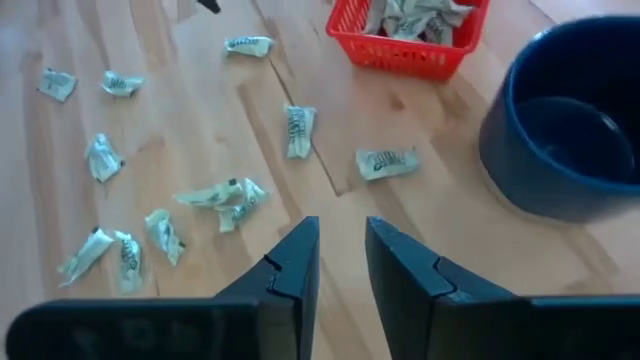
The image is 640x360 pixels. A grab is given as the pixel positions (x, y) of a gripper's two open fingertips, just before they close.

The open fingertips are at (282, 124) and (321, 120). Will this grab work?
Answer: Yes

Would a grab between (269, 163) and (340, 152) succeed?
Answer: No

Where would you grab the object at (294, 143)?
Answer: [[280, 129], [321, 135]]

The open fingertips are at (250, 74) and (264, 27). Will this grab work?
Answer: Yes

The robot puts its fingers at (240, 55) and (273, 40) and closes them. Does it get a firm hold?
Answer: No

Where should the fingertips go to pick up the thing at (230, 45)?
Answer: [[213, 47], [286, 49]]

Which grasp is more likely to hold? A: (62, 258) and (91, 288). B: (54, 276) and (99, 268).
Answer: A

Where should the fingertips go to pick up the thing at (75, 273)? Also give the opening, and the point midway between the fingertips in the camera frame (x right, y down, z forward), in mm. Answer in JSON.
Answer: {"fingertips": [[66, 245], [105, 279]], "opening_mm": 63, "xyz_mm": [-219, 79, 303]}

